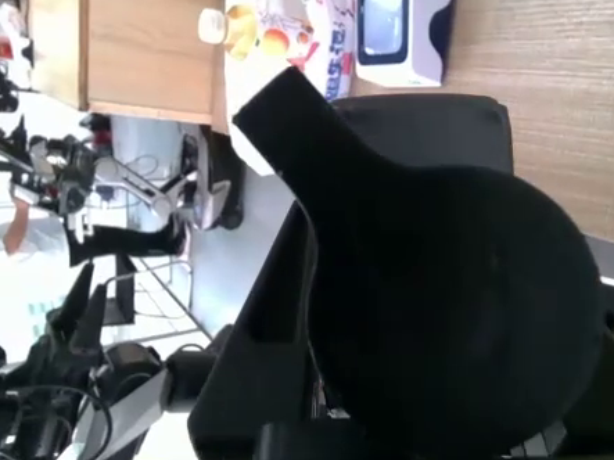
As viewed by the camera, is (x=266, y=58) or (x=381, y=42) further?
(x=266, y=58)

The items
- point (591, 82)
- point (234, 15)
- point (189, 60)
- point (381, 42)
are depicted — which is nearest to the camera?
point (591, 82)

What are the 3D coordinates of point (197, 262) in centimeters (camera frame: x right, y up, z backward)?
(-72.8, -21.9, -314.9)

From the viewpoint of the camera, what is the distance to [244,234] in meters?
2.591

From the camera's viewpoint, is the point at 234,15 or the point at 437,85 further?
the point at 234,15

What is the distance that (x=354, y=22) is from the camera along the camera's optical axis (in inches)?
22.67

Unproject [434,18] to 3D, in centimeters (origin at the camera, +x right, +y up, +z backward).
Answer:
(13.4, 22.2, -45.9)

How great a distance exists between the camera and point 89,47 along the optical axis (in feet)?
2.898

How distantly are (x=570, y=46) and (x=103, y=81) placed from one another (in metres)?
0.844

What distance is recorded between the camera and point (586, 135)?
35.5cm

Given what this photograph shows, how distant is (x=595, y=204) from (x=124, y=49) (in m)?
0.886

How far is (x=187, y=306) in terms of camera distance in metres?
3.296

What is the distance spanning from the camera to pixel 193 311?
322.5 centimetres

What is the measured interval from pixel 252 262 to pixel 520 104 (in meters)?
2.163

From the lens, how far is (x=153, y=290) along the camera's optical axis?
3.372m

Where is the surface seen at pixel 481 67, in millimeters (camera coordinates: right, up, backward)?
(177, 166, -440)

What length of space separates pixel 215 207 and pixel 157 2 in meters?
1.518

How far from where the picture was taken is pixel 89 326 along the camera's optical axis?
2.003 feet

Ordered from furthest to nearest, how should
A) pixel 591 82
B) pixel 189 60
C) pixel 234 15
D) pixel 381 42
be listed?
1. pixel 189 60
2. pixel 234 15
3. pixel 381 42
4. pixel 591 82

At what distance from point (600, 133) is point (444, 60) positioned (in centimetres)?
19.3

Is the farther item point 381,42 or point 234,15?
point 234,15

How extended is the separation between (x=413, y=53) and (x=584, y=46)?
0.161 meters

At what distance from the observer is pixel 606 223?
1.133 feet
